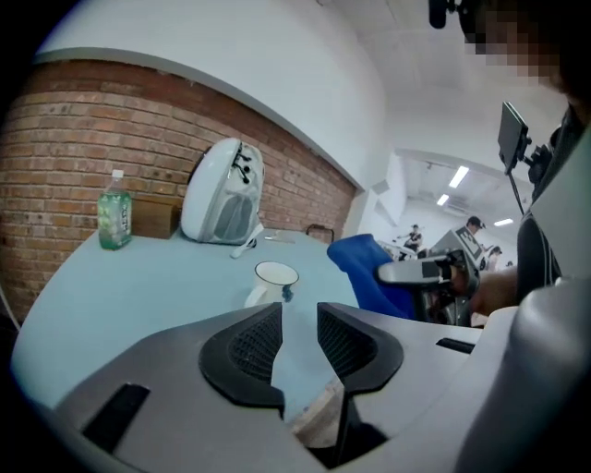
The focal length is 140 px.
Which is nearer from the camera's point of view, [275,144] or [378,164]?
[275,144]

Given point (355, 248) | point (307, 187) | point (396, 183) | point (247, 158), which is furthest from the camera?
point (396, 183)

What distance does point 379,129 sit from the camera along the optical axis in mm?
1416

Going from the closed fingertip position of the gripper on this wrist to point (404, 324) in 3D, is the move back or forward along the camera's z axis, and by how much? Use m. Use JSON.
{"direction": "back", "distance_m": 0.049}

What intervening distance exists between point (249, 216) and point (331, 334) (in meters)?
0.47

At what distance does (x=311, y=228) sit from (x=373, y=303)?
1209 millimetres

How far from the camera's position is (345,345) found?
7.2 centimetres

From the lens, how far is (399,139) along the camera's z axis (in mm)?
1405

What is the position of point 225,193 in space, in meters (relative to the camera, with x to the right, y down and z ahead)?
(-0.233, -0.137, 0.409)

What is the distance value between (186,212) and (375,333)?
539mm

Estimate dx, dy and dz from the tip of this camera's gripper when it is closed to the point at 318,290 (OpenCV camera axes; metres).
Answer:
(0.048, 0.101, 0.267)

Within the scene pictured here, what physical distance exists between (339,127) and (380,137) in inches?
42.59

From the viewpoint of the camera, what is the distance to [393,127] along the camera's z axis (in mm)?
1424

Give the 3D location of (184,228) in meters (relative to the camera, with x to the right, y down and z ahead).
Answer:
(-0.389, -0.025, 0.399)

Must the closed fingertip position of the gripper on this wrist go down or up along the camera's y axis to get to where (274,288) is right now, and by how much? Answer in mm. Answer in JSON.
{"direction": "down", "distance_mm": 27}

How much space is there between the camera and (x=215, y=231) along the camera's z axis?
436 mm

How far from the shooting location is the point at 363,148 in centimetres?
128.8

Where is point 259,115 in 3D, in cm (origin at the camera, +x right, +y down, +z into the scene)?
(-22.5, -70.6, 65.5)

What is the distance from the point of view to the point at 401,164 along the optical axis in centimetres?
274.9

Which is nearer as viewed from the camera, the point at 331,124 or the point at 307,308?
the point at 307,308

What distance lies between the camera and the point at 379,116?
1343 mm

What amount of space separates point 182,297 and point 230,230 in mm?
290

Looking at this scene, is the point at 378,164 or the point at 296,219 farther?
the point at 378,164

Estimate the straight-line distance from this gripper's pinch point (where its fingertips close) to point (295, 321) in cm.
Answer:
17.5

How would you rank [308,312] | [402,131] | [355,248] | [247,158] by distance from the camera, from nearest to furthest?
[355,248] < [308,312] < [247,158] < [402,131]

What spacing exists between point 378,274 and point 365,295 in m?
0.03

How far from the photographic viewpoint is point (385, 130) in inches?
59.36
